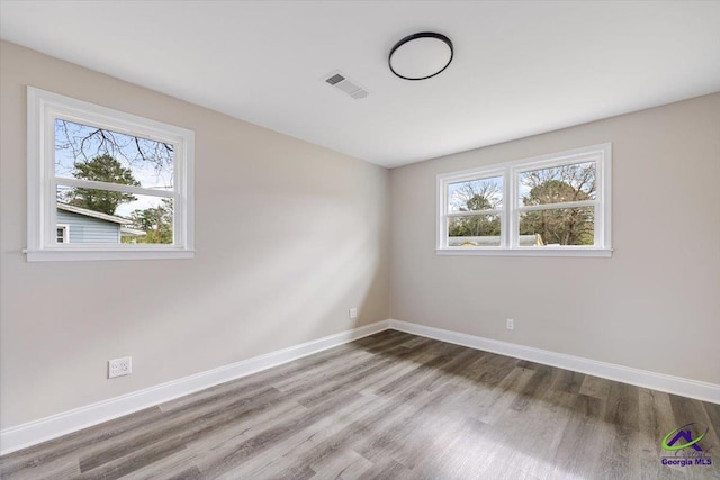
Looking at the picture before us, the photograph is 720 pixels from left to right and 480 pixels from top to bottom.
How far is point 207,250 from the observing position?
2678mm

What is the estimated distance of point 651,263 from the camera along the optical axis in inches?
104

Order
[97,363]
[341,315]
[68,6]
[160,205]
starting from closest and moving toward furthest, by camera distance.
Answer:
[68,6]
[97,363]
[160,205]
[341,315]

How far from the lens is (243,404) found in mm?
2375

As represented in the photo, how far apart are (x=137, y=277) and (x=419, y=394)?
8.16 ft

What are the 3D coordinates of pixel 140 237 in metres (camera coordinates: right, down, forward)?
(-1.78, -0.02, 2.40)

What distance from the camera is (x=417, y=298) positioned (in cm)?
430

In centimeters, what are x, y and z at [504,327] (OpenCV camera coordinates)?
(171, 104, 349)

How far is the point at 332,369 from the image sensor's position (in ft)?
10.0

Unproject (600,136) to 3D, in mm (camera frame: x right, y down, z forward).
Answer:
(2361, -1017, 2908)

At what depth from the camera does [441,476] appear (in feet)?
5.37

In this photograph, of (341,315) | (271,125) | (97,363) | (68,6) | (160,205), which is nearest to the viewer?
(68,6)

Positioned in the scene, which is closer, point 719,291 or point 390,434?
point 390,434

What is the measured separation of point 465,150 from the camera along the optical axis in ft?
12.5

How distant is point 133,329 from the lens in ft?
7.43

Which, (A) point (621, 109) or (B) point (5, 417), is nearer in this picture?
(B) point (5, 417)

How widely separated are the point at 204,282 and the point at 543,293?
11.3ft

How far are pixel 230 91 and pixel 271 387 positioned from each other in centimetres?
257

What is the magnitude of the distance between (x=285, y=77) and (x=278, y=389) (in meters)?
2.59

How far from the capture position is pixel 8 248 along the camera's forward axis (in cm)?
182

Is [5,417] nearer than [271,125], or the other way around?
[5,417]

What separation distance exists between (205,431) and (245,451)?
1.31 ft

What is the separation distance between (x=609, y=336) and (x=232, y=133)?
4.12 metres
